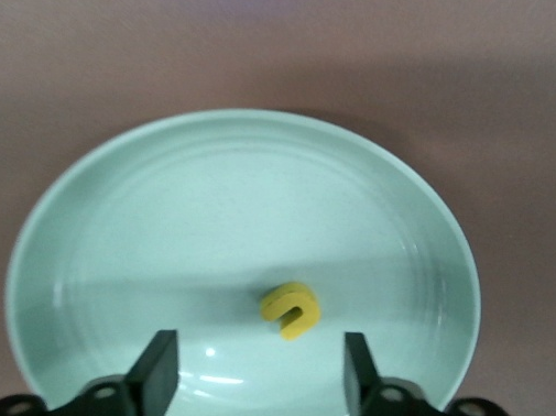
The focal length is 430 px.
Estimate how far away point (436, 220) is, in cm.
17.0
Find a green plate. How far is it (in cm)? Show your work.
Position in the image: (198, 211)
Endpoints: (8, 284), (477, 284)
Size in pixels = 477 - 8 = 469 px
Physical size ≈ 18.9 cm
Depth = focal length * physical size / size in pixels = 430 * 18.9 / 469 = 17.3 cm
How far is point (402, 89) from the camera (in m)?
0.171
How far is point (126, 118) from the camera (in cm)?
17.2
